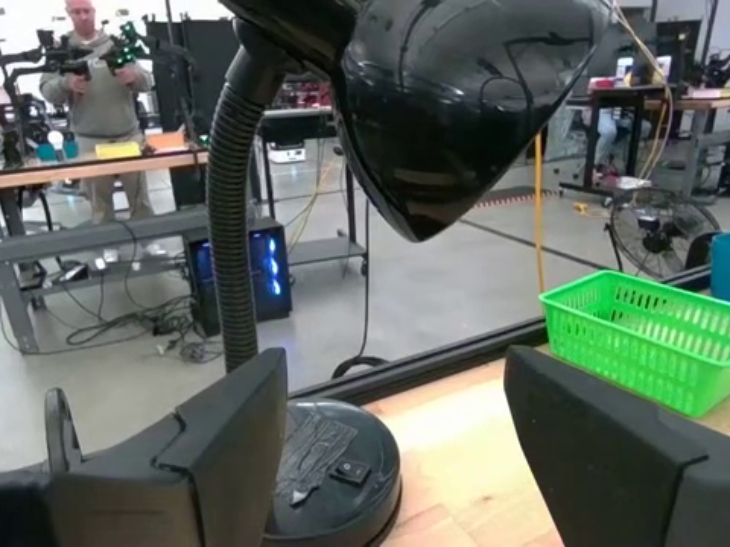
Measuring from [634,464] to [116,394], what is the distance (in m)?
2.114

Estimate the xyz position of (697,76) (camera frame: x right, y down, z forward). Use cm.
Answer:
(264.9, -157.2, 401.6)

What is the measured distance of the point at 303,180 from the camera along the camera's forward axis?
407.7cm

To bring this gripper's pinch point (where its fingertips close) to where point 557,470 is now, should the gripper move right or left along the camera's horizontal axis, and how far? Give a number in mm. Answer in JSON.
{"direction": "right", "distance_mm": 27}

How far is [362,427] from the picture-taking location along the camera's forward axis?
0.326 m

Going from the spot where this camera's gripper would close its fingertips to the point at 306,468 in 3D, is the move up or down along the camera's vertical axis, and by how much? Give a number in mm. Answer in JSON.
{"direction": "down", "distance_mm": 96}

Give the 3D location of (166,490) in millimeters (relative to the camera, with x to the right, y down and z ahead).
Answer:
(-22, 23, 52)

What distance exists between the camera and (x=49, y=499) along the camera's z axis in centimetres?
3.5

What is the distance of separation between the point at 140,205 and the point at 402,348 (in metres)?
1.583

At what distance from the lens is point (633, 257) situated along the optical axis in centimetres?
249.7

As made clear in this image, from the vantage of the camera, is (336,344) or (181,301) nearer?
(336,344)

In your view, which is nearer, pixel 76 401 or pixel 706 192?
pixel 76 401

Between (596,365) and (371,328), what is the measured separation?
75.84 inches

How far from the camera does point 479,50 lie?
0.169 meters

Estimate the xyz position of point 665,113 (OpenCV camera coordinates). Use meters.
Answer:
(2.299, -1.230, 3.849)

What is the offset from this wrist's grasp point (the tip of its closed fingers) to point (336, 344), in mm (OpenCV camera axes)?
(-134, 296, 2089)

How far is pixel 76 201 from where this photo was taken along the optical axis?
2.728 meters

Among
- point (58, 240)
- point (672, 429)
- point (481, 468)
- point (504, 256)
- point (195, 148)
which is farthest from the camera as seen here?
point (504, 256)

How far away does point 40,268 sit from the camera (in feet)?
7.942

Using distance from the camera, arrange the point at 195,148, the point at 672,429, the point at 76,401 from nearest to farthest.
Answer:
1. the point at 672,429
2. the point at 76,401
3. the point at 195,148

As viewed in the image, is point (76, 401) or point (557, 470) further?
point (76, 401)

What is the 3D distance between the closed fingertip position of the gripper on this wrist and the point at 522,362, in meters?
0.028

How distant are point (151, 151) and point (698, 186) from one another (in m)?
4.008

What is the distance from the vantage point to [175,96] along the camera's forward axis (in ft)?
9.146

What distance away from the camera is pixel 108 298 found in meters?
2.727

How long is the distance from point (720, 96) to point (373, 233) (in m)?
2.685

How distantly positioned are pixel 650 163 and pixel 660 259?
70.07 inches
